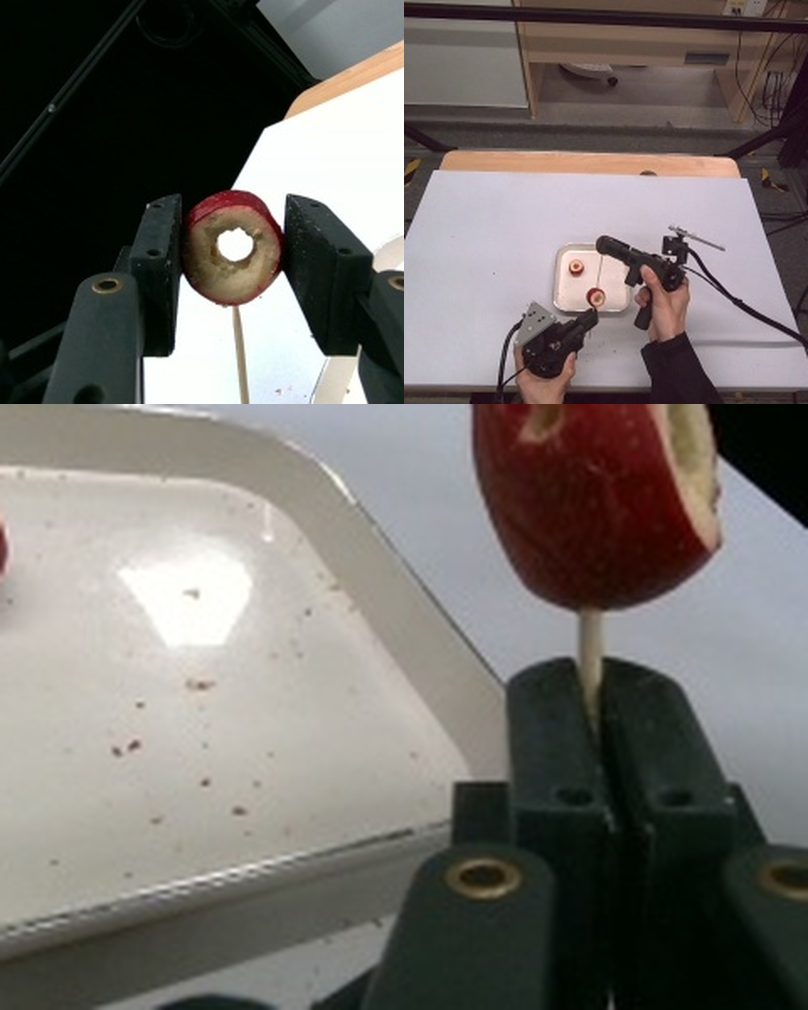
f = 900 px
| point x=167, y=970 camera range | 6.0 in |
| Distance (point x=167, y=970, point x=735, y=721) | 7.9 in |
| point x=52, y=651 → point x=259, y=725 length | 1.7 in |
| est. distance point x=316, y=622 to point x=89, y=854 | 3.7 in |
| point x=10, y=912 camera depth | 5.8 in |
| camera depth of point x=316, y=622 | 9.2 in |
| camera depth of point x=735, y=721 | 11.1 in |
| farther target (point x=89, y=854, point x=52, y=651) | point x=52, y=651 |
